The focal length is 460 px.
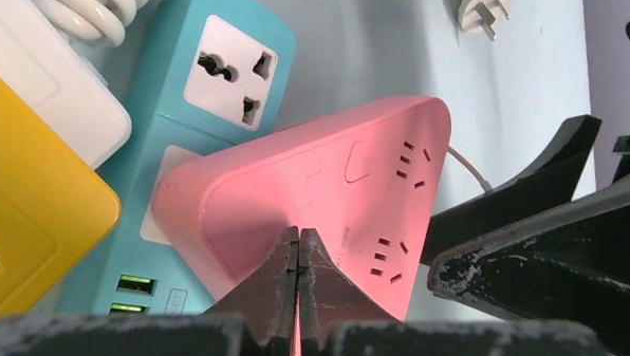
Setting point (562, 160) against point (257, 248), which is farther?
point (562, 160)

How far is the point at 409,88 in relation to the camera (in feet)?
0.966

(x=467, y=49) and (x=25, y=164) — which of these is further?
(x=467, y=49)

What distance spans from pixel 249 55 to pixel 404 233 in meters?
0.098

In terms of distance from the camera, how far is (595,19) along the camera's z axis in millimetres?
509

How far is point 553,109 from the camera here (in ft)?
1.439

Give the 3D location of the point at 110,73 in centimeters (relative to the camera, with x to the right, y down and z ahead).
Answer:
(-7.9, -4.0, 17.3)

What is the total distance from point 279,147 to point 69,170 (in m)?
0.077

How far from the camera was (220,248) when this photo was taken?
13.4 centimetres

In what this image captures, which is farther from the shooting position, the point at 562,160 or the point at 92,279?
the point at 562,160

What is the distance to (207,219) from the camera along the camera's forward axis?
0.130 m

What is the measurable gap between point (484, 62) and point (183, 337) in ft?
1.198

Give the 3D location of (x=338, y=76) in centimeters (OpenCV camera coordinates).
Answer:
(1.3, -5.6, 25.4)

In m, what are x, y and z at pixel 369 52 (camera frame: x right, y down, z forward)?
(0.032, -0.074, 0.270)

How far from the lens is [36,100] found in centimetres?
13.1

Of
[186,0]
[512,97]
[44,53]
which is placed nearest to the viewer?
[44,53]

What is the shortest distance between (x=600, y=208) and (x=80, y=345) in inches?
6.19

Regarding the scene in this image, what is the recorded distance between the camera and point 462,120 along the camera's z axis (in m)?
0.336

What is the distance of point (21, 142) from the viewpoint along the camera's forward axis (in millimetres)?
80

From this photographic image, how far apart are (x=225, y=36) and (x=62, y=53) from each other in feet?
0.180

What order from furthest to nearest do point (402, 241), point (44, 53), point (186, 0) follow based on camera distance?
point (402, 241) > point (186, 0) > point (44, 53)

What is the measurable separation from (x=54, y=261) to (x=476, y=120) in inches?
12.64

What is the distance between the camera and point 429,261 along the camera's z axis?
231 millimetres
